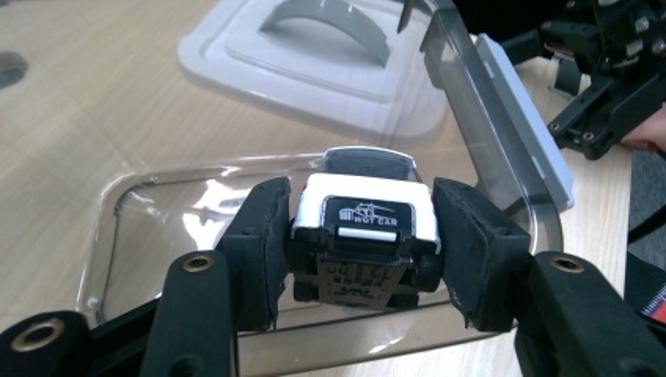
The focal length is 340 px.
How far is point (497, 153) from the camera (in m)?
0.120
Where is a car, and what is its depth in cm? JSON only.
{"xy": [363, 255], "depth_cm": 8.9}
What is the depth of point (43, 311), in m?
0.205
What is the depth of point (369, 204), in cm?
9.3
